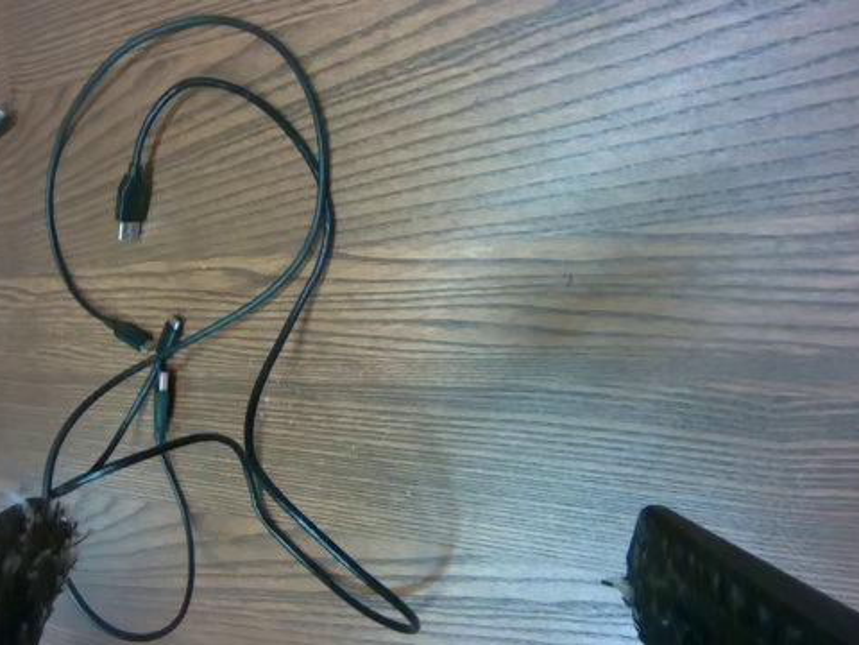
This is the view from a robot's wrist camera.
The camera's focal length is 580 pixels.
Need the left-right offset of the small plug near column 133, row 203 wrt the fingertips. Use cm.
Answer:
13.7 to the left
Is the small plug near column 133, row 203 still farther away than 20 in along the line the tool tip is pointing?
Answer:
no
